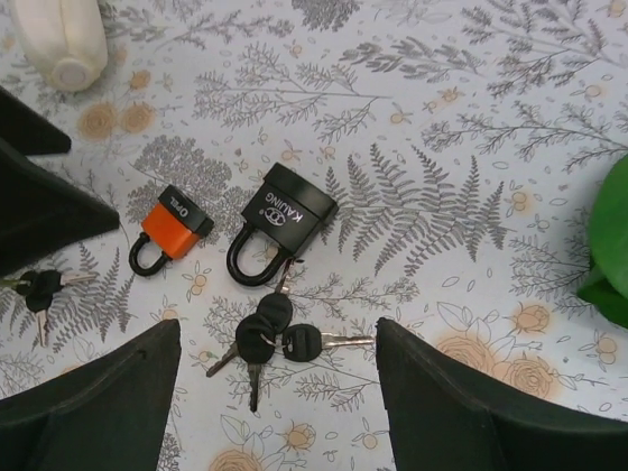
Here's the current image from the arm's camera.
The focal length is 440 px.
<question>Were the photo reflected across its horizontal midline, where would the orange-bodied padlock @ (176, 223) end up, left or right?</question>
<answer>left</answer>
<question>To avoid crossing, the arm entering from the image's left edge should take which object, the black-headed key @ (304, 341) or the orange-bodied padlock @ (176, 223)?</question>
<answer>the orange-bodied padlock</answer>
